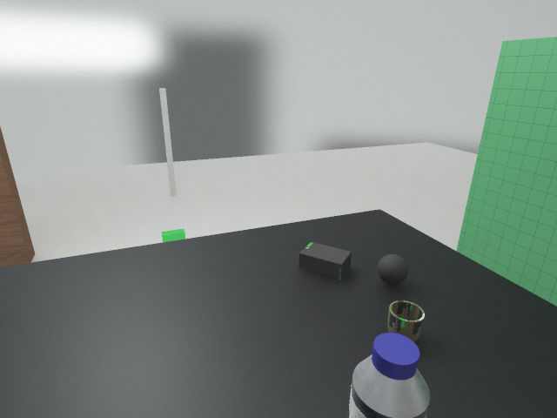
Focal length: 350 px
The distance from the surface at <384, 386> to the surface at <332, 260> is 28.4 cm.
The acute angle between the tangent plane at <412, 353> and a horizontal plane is 0 deg.
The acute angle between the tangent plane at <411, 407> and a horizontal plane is 58 deg.
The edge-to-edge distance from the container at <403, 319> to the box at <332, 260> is 10.5 cm.
